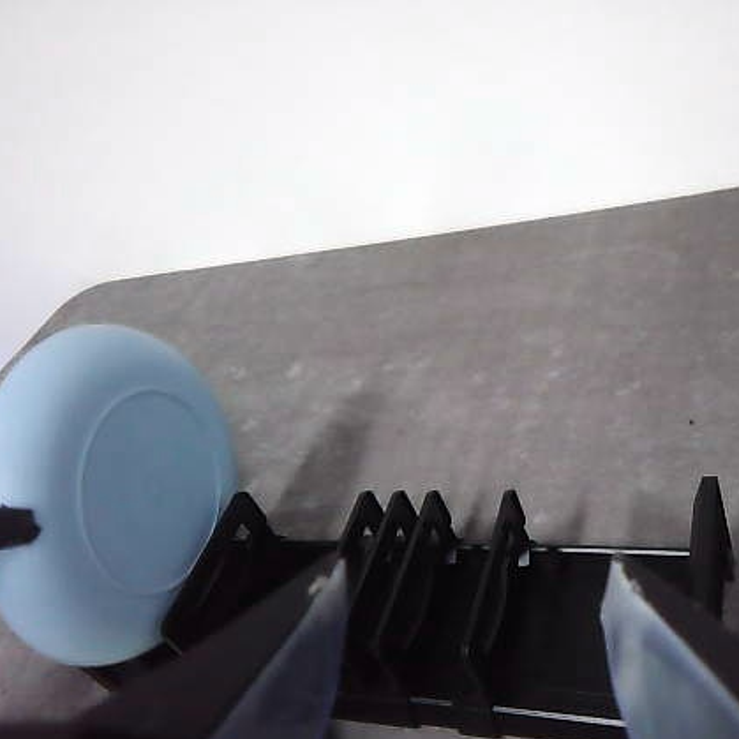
depth reading for the blue plate seen at 103,487:
41.0 centimeters
L/R of the blue plate seen at 103,487 w.r.t. gripper:
left
